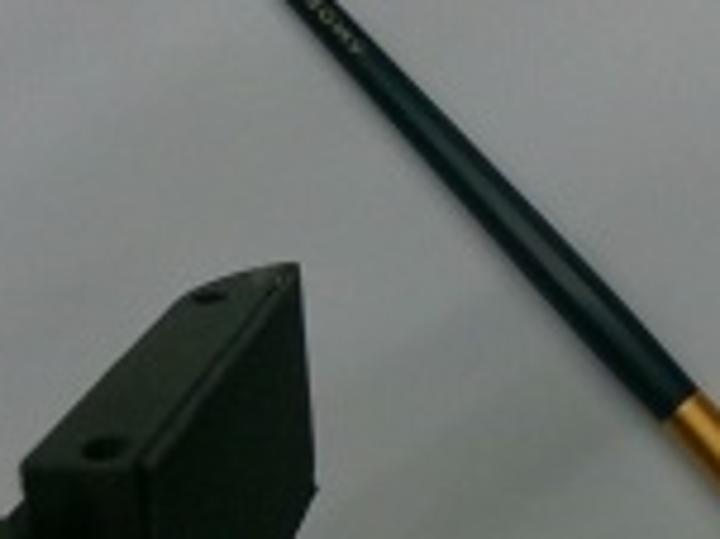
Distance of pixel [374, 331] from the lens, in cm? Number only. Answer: 15.8
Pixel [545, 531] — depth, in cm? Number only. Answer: 14.6
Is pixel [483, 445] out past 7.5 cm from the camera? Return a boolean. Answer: true
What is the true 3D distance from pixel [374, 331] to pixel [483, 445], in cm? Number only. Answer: 2.4
